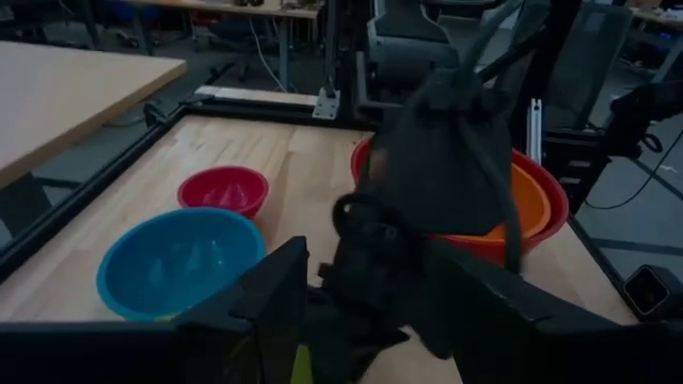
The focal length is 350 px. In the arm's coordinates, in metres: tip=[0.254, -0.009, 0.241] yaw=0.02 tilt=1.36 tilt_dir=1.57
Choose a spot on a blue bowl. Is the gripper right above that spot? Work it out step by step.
Blue bowl: pixel (184, 255)
Spot straight below the gripper: below the picture
Error right in the picture ~ -0.173 m
Error up in the picture ~ 0.204 m
Picture right, in the arm's axes = (cos(yaw), sin(yaw)) = (cos(0.02), sin(0.02)) = (1.000, 0.020)
Picture up, in the arm's axes = (-sin(yaw), cos(yaw)) = (-0.020, 1.000)
Move = error right * picture right + error up * picture up = -0.173 * (1.000, 0.020) + 0.204 * (-0.020, 1.000) = (-0.177, 0.201) m
New position = tip + move = (0.254, -0.009) + (-0.177, 0.201) = (0.077, 0.192) m
Distance to move = sqrt((-0.177)**2 + 0.201**2) = 0.268 m
Lined up (within 0.02 m)? 0.268 >= 0.02, so no
